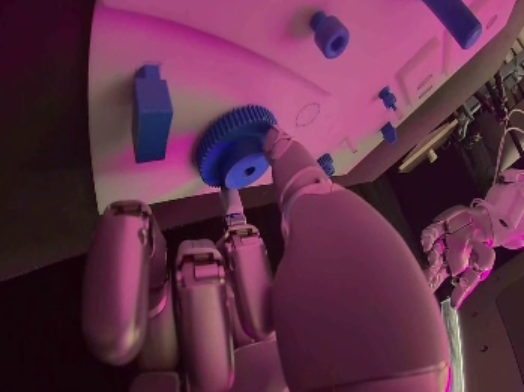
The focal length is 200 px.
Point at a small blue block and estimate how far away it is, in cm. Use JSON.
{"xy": [152, 111], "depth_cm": 5.5}
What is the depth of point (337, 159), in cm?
29.8
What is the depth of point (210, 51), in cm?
7.2
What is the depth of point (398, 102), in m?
0.231
